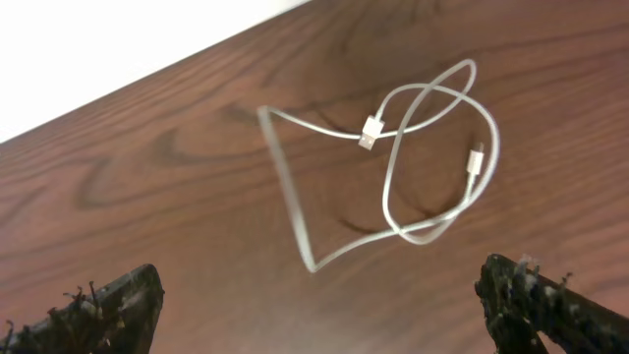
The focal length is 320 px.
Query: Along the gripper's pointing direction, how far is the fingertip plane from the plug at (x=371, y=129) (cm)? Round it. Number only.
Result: 19
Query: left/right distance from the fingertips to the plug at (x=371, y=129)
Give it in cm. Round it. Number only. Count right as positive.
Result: +5
